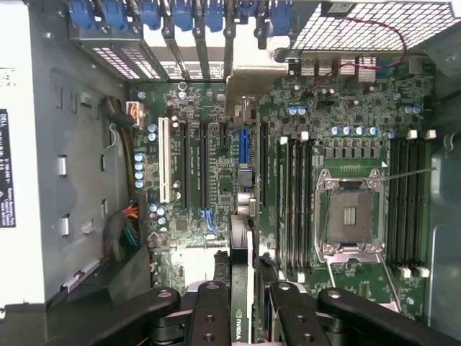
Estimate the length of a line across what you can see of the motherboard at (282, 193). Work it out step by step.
Actual size ≈ 31.3 cm
Opposite edges: (138, 196), (428, 190)
Size in pixels = √((428 - 138)² + (196 - 190)²) = 290 px
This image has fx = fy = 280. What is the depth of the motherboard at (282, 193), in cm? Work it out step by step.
Distance from the camera = focal length × actual size / size in pixels = 280 × 31.3 / 290 = 30.2 cm
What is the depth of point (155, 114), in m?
0.293
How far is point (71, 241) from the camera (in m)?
0.187
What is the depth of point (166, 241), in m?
0.302
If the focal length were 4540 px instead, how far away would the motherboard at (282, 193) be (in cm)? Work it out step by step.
Distance from the camera = focal length × actual size / size in pixels = 4540 × 31.3 / 290 = 490.0 cm
